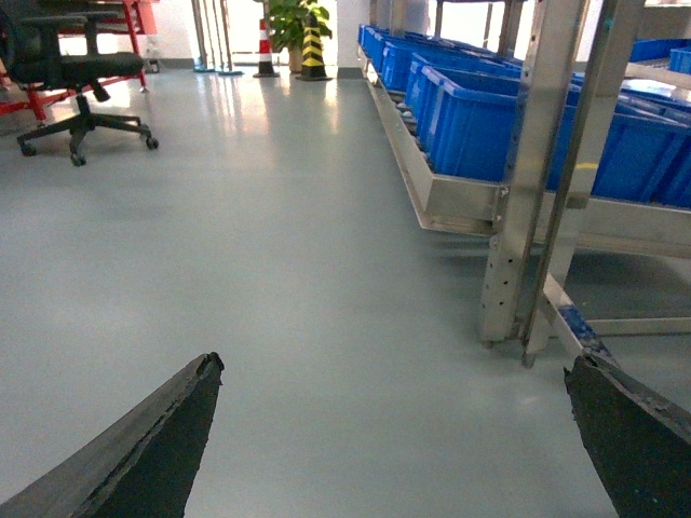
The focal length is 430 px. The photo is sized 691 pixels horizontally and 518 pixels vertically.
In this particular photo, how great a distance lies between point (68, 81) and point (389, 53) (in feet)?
4.759

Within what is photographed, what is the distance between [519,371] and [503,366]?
0.109 feet

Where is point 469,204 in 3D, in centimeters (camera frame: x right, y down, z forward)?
(22.3, -12.2, 81.9)

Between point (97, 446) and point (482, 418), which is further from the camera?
point (482, 418)

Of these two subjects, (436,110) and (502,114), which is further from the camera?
(436,110)

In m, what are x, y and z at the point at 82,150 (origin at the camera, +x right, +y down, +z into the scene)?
(-1.383, -0.611, 2.217)

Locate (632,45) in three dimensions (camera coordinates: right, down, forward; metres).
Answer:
(0.385, -0.306, 0.588)

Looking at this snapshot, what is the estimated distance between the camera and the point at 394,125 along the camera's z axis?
1261mm

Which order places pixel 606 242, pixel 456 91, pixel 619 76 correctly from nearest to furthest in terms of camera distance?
1. pixel 619 76
2. pixel 456 91
3. pixel 606 242

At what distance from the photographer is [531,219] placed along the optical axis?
779mm

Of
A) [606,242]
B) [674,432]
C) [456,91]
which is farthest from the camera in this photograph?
[606,242]

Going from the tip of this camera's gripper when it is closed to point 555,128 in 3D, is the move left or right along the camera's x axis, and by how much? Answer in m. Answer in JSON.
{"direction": "right", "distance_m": 0.322}

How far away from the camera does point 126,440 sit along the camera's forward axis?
2.88 inches

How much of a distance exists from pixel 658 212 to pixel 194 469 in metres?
0.994

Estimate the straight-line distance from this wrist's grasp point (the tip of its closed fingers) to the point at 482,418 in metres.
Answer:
0.767

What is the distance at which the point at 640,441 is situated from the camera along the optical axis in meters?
0.076

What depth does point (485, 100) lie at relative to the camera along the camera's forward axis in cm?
75.6

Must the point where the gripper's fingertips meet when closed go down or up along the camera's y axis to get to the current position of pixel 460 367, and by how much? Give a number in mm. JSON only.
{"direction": "down", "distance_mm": 183}

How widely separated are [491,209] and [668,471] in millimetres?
800

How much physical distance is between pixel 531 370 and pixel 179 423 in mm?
929

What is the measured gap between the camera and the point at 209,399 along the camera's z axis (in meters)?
0.098

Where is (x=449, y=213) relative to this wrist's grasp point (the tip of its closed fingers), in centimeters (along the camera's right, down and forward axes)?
(17.9, -13.0, 72.7)

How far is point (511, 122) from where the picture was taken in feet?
2.538

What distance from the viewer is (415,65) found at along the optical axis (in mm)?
1274

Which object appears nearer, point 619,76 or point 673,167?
point 619,76

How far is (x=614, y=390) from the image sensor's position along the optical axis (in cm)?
8.2

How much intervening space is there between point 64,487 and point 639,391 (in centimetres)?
10.0
